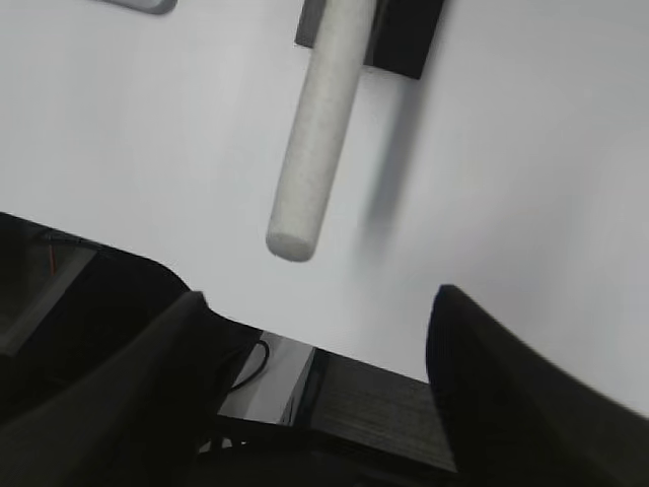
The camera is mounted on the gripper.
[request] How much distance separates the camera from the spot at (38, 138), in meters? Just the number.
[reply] 0.332
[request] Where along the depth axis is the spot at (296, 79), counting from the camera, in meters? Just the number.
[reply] 0.309
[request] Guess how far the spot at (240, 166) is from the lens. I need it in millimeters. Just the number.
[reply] 324
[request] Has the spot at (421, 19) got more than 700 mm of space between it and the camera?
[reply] Nope.
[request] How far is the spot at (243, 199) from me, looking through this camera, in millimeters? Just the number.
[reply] 329
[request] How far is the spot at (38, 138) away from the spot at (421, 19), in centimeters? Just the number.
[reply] 25.7
